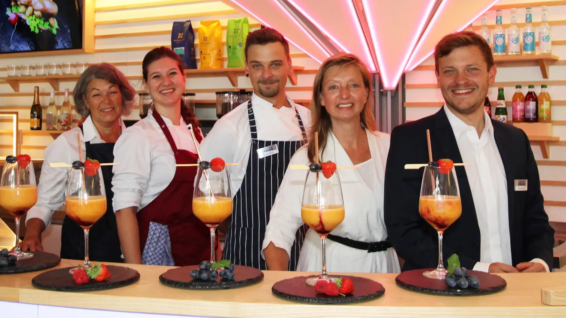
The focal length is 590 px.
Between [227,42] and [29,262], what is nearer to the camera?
[29,262]

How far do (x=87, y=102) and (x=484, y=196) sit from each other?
2194mm

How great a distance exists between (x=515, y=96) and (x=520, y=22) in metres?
0.61

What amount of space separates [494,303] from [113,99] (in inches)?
95.7

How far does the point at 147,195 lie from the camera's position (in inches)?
115

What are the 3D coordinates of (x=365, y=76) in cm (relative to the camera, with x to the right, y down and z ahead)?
(36, -35, 252)

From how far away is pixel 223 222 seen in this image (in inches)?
127

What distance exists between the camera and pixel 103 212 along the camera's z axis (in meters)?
1.92

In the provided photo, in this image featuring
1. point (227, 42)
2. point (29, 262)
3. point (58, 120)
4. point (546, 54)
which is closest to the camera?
point (29, 262)

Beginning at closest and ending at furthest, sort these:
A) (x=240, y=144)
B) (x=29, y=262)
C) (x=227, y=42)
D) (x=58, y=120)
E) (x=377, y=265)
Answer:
(x=29, y=262) < (x=377, y=265) < (x=240, y=144) < (x=227, y=42) < (x=58, y=120)

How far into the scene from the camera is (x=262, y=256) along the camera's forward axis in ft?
9.18

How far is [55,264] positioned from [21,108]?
5498mm

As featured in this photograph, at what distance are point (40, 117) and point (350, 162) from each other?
16.8ft

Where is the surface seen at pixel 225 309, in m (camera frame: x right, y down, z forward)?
(-0.15, 0.39, 1.51)

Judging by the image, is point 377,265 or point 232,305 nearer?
point 232,305

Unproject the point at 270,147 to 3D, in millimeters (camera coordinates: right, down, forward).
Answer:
(-63, -58, 2854)

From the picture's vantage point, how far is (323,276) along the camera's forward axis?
166 centimetres

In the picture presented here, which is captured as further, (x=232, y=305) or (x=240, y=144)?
(x=240, y=144)

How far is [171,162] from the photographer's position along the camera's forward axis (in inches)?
116

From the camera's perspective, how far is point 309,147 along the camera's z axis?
2.46 metres

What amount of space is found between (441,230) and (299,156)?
2.71 feet

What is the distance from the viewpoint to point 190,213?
2.97m

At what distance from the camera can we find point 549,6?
14.3ft
